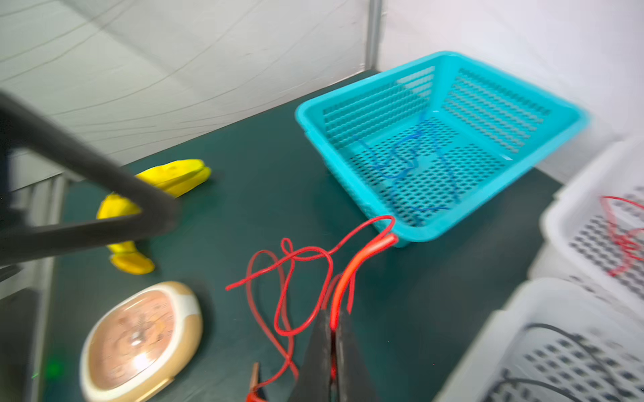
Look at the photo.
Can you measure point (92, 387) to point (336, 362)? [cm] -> 28.4
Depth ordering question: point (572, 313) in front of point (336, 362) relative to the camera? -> Nope
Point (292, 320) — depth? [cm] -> 26.8
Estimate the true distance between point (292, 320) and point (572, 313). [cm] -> 25.9
